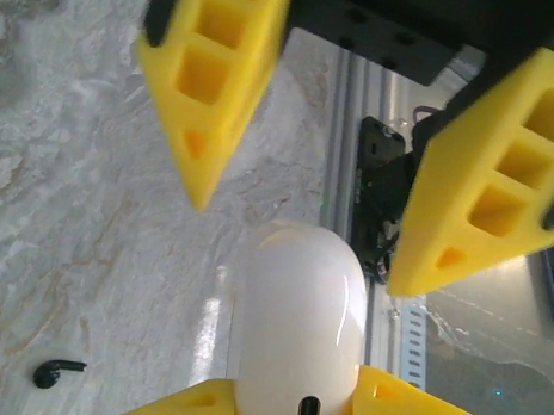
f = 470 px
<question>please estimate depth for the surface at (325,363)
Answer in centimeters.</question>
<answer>7.2 centimeters.</answer>
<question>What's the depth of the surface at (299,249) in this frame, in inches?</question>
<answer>3.1 inches.</answer>
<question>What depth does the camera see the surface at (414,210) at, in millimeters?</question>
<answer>130 millimeters.</answer>
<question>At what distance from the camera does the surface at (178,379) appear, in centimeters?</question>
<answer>34.9 centimeters.</answer>
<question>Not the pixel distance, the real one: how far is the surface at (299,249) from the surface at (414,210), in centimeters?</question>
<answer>6.3 centimeters.</answer>
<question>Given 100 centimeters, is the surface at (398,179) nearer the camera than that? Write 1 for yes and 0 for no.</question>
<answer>1</answer>
